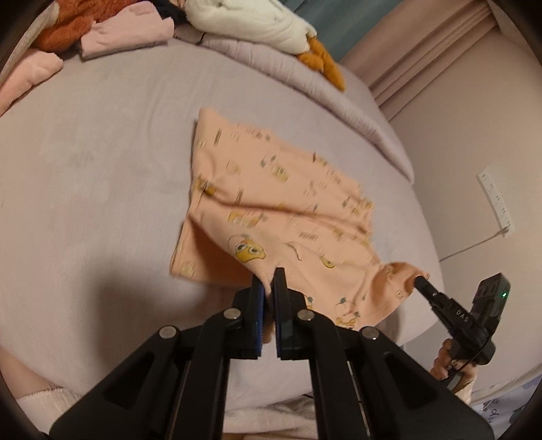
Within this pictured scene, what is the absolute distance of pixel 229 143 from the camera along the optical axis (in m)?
0.264

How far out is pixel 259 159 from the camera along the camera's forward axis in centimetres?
29.9

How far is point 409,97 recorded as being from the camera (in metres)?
1.164

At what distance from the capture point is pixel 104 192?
0.530 ft

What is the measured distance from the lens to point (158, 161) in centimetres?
21.5

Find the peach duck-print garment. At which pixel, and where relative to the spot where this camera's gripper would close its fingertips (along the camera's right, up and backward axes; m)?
(271,202), offset (-0.001, 0.059, -0.133)

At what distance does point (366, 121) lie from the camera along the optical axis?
662 millimetres

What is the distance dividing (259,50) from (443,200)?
49.90 inches

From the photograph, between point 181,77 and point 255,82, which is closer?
point 181,77

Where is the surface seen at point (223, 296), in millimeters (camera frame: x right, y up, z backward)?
(-47, -72, -187)

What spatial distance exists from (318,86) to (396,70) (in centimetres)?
109.3

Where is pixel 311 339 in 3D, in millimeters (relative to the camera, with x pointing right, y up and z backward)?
(14, -43, -66)

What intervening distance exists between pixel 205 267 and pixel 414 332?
47.4 centimetres

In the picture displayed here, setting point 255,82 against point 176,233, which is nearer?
point 176,233

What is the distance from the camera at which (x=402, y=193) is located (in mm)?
692

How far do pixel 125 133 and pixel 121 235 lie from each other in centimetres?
14.2

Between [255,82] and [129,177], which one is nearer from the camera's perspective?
[129,177]

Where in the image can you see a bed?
(84,169)

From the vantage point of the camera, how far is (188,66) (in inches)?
13.73
